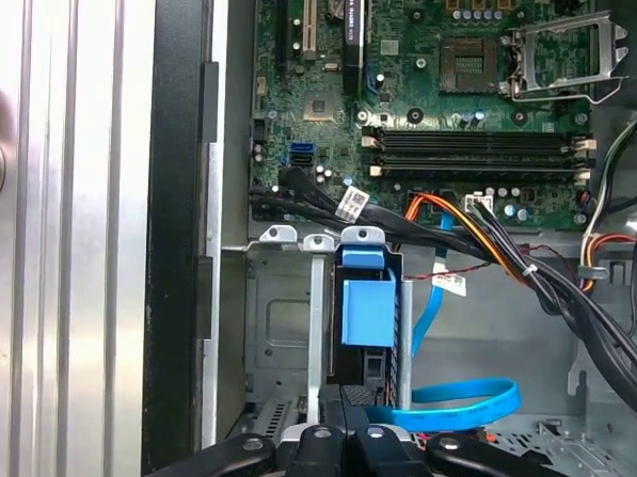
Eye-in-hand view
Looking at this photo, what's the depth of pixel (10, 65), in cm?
Pixel (10, 65) is at a depth of 35.0 cm.
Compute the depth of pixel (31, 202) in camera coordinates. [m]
The z-distance from the camera to pixel (31, 202) is 0.346 m.
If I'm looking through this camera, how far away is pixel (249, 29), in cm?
Relative to the camera, pixel (249, 29) sits at a depth of 30.6 cm.
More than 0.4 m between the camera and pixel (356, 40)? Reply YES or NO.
NO
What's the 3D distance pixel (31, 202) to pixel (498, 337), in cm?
Pixel (498, 337) lies at a distance from pixel (31, 202) of about 39.1 cm.
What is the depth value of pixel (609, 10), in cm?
Relative to the camera, pixel (609, 10) sits at a depth of 28.0 cm.
